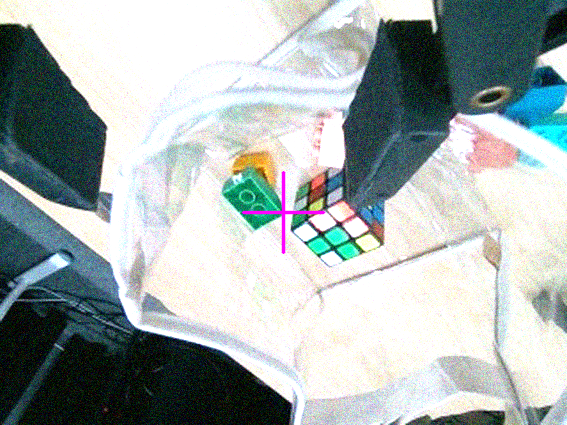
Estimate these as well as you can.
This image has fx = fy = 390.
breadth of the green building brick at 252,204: 0.053 meters
